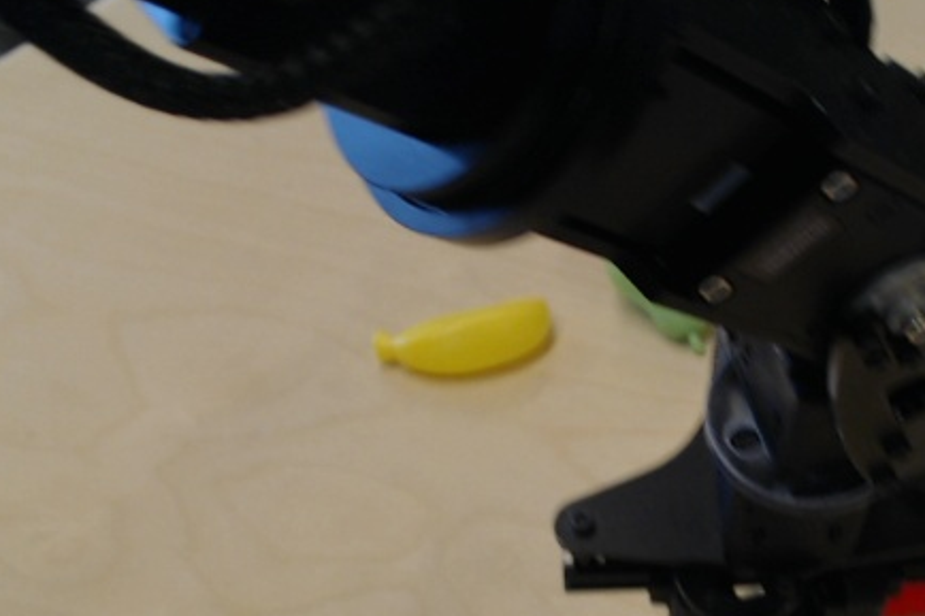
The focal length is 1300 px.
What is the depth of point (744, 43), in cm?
15.1
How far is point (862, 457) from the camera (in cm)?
22.8
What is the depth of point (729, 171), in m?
0.166
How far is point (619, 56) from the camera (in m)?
0.130
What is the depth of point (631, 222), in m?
0.168
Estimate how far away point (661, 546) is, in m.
0.292
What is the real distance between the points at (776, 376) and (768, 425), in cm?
1.6
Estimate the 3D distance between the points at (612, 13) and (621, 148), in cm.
2.5
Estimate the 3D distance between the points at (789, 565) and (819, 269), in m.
0.120
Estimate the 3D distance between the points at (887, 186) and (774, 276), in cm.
1.9
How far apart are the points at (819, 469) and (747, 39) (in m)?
0.109
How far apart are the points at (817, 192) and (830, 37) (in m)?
0.028
